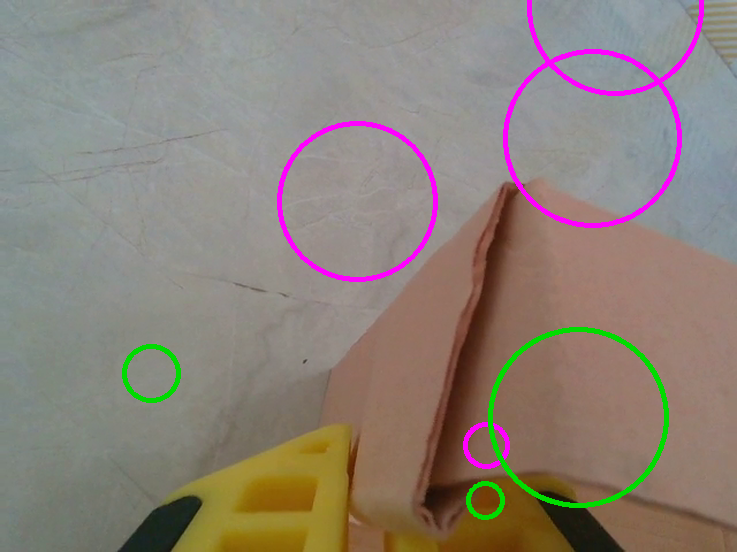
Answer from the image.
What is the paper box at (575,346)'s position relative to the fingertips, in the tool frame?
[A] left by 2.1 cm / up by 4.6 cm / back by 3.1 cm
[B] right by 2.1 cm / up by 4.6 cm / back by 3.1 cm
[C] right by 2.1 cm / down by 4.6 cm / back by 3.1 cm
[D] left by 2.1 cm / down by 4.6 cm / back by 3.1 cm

B

